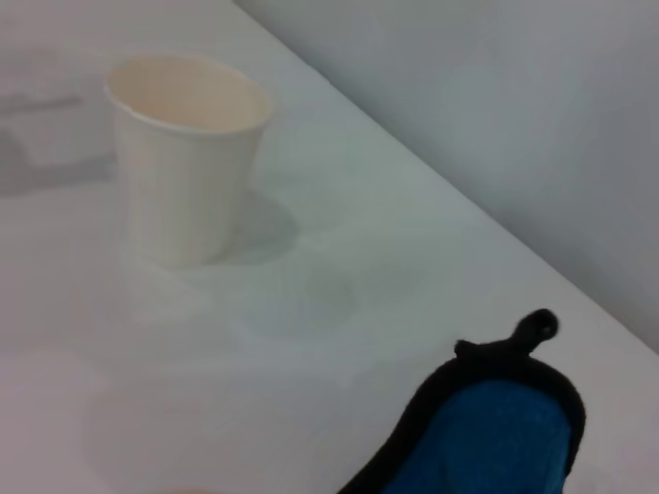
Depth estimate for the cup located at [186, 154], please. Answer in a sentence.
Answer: The distance from the camera to the cup located at [186, 154] is 26.6 centimetres.
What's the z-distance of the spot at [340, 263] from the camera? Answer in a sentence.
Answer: Looking through the camera, the spot at [340, 263] is about 35.0 centimetres away.
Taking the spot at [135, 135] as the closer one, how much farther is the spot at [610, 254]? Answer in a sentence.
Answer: Compared with the spot at [135, 135], the spot at [610, 254] is farther from the lens by 12.5 centimetres.
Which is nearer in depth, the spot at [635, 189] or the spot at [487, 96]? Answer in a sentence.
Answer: Comparing how far the spot at [635, 189] and the spot at [487, 96] are from the camera, the nearer is the spot at [635, 189].
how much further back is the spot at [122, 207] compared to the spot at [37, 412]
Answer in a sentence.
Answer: From the camera, the spot at [122, 207] is more distant than the spot at [37, 412] by 10.3 centimetres.
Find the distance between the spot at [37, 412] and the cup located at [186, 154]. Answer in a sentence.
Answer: Going straight from the spot at [37, 412] to the cup located at [186, 154] covers 11.9 centimetres.
